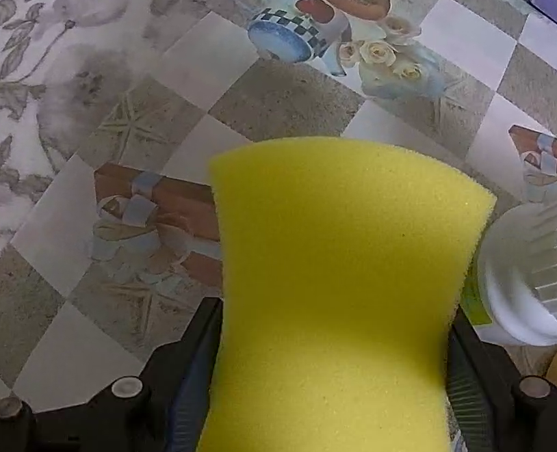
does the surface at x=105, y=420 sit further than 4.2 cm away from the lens yes
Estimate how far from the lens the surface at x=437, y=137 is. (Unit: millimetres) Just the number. 223
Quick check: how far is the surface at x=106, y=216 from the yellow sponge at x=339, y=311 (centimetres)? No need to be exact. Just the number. 15
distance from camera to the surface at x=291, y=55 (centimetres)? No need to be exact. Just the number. 23
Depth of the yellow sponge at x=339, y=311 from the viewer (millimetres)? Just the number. 95
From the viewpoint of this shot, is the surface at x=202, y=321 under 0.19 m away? yes
